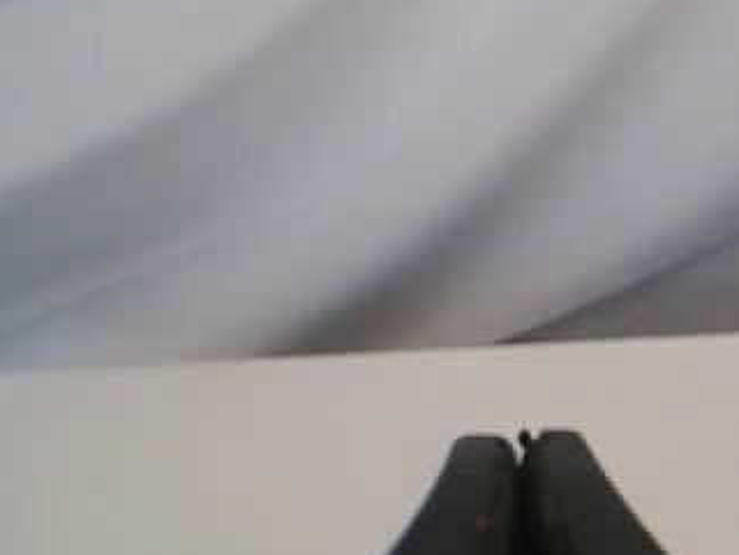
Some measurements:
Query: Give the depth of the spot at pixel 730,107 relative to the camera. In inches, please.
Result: Roughly 35.5 inches
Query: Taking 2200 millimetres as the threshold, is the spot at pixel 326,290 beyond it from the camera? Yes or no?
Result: No
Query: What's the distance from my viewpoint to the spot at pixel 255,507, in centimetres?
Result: Roughly 57.0 centimetres
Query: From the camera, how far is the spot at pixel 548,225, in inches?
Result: Roughly 37.6 inches
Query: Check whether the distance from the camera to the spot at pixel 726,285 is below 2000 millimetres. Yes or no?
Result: Yes
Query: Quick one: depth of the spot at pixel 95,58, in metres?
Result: Roughly 0.966 metres
